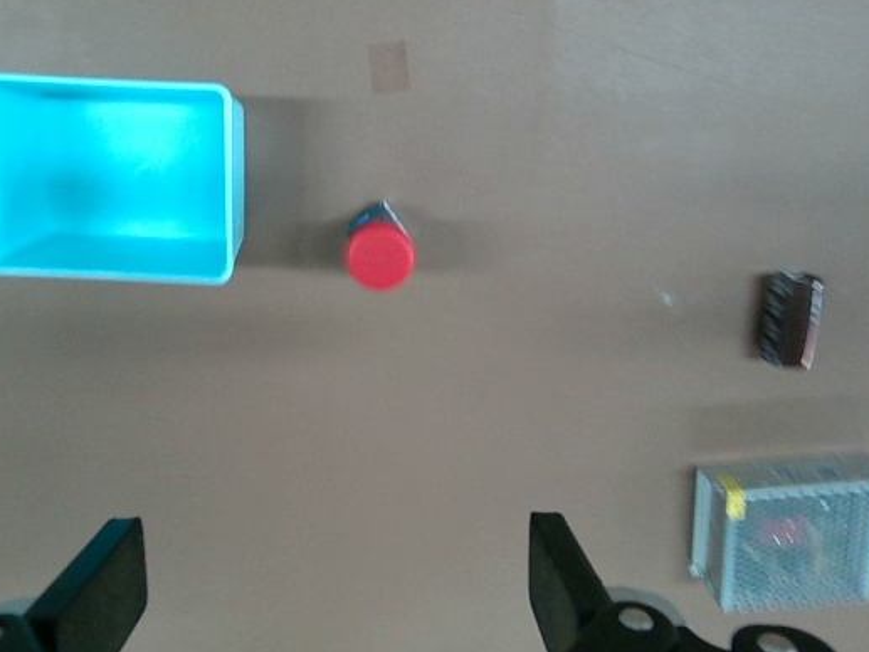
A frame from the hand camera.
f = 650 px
Question: In the picture, is the box located at <108, 254> further left or further right than the red button located at <380, 257>?
Answer: left

Question: For the gripper to back away from the box located at <108, 254>, is the correct image-space direction up or down?
Answer: down

Question: Would the gripper's fingertips pass the box located at <108, 254> on a forward move of 40 cm? Yes or no?
Answer: yes

